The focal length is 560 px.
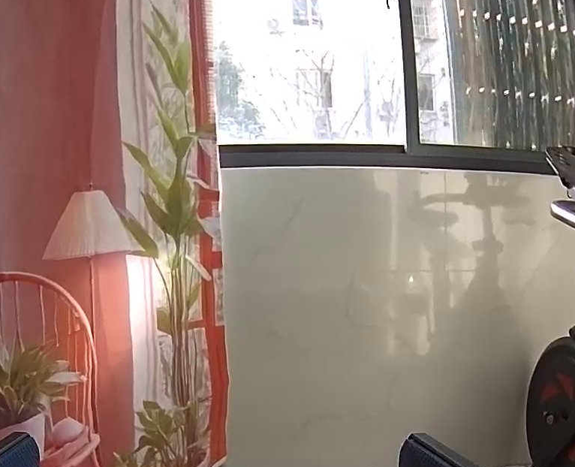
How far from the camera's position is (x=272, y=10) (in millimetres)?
1692

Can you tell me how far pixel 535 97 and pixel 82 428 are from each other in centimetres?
178.2

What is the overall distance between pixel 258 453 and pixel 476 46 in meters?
1.534

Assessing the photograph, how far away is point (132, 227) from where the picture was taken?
110.7 centimetres

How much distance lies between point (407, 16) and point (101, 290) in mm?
1319

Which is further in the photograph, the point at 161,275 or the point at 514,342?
the point at 514,342

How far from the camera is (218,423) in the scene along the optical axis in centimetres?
140.1

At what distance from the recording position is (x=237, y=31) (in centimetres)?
168.2

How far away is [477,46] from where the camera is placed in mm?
1827

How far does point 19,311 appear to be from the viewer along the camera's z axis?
832 millimetres

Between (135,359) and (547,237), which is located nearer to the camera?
(135,359)

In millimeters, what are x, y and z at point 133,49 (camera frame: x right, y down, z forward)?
(-311, -394, 1113)

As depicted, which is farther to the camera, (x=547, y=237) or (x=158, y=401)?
(x=547, y=237)

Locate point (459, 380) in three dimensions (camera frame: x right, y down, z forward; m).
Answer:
(0.552, 0.445, 1.674)

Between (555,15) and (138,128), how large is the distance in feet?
5.313

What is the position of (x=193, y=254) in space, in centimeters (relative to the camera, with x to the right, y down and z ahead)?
(-22.2, 4.8, 131.4)

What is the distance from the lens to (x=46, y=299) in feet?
2.918

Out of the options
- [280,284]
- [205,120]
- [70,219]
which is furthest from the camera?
[280,284]

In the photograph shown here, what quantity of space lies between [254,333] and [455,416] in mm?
707

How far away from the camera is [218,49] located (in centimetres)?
168.2

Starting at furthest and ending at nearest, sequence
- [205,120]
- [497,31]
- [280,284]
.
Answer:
1. [497,31]
2. [280,284]
3. [205,120]

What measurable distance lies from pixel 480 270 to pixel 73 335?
4.016 ft

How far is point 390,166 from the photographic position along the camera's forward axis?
1631mm
